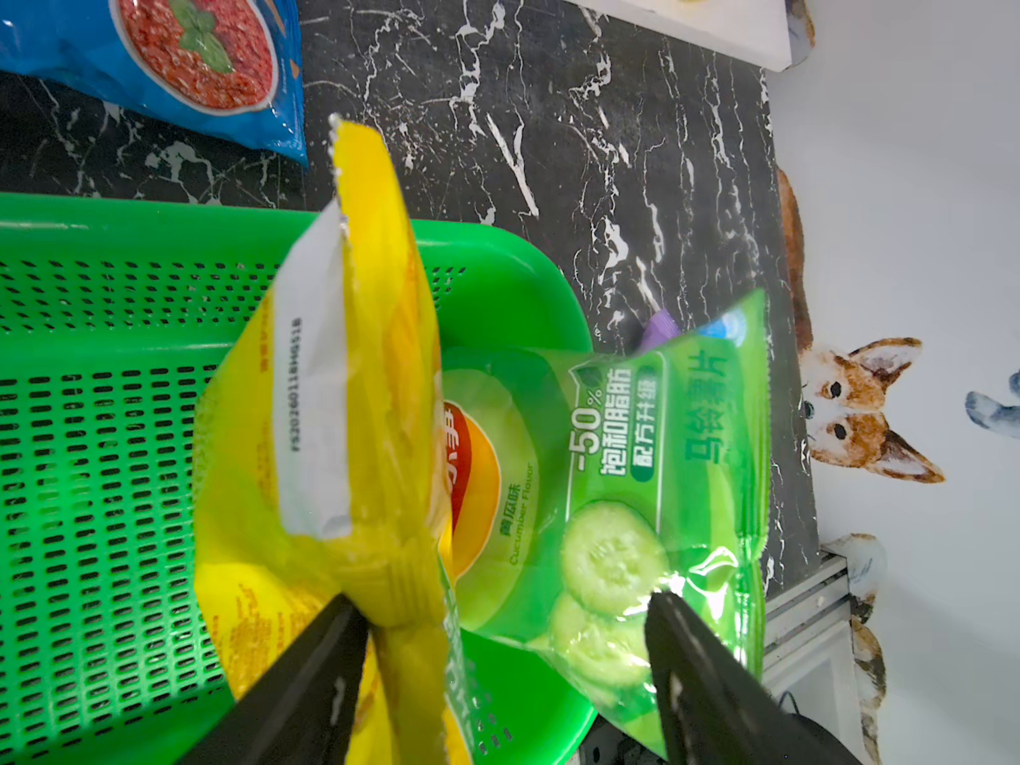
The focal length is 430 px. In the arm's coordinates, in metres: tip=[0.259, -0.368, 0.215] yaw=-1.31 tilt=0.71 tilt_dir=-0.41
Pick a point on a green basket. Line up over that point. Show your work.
Green basket: at (44, 218)
Where the gripper would land: (361, 477)
Offset right in the image ~ -0.117 m
Offset up in the image ~ 0.102 m
Image right, in the arm's axes = (cos(yaw), sin(yaw)) = (cos(-1.31), sin(-1.31)) = (0.258, -0.966)
Image up, in the arm's axes = (-sin(yaw), cos(yaw)) = (0.966, 0.258)
Move = offset right * image right + offset up * image up = -0.117 * (0.258, -0.966) + 0.102 * (0.966, 0.258) = (0.068, 0.139) m
New position = tip + move = (0.259, -0.368) + (0.068, 0.139) = (0.327, -0.229) m
Distance to move = sqrt(0.068**2 + 0.139**2) = 0.155 m
Lined up to begin with (within 0.02 m)? 0.155 >= 0.02, so no
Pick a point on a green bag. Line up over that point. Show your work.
Green bag: at (641, 451)
Where the gripper would land: (361, 477)
Offset right in the image ~ 0.069 m
Offset up in the image ~ 0.028 m
Image right, in the arm's axes = (cos(yaw), sin(yaw)) = (cos(-1.31), sin(-1.31)) = (0.258, -0.966)
Image up, in the arm's axes = (-sin(yaw), cos(yaw)) = (0.966, 0.258)
Move = offset right * image right + offset up * image up = 0.069 * (0.258, -0.966) + 0.028 * (0.966, 0.258) = (0.045, -0.059) m
New position = tip + move = (0.259, -0.368) + (0.045, -0.059) = (0.304, -0.427) m
Distance to move = sqrt(0.045**2 + (-0.059)**2) = 0.074 m
Lined up to begin with (within 0.02 m)? 0.074 >= 0.02, so no
